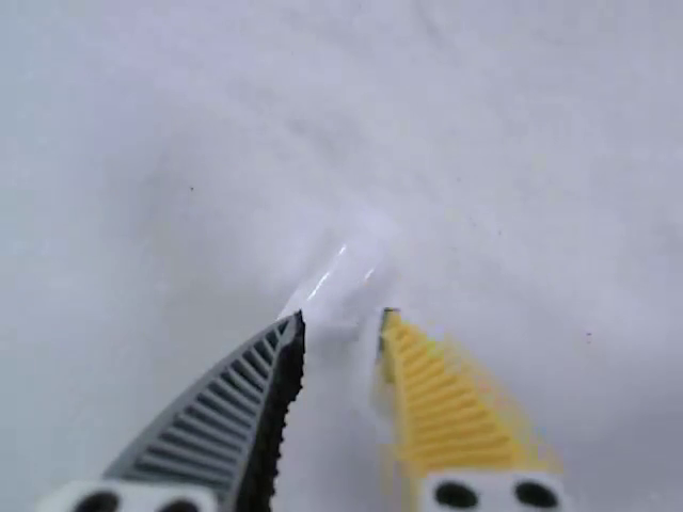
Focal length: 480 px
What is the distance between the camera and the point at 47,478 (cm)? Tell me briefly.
I'd say 26.9cm.
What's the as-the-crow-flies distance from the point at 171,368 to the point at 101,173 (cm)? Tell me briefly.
That's roughly 8.4cm.
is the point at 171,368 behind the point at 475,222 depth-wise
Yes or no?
Yes
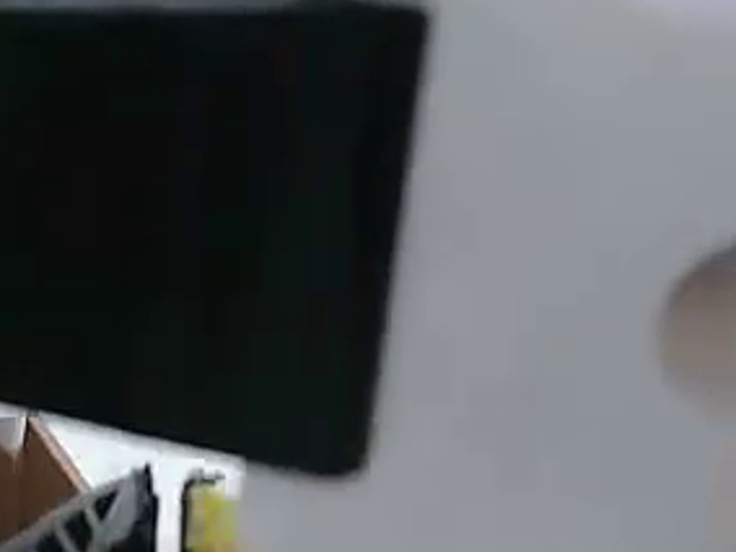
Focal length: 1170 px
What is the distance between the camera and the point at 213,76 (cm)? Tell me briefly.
I'd say 6.3cm.
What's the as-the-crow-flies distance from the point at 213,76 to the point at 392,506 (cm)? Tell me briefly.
That's roughly 2.8cm.
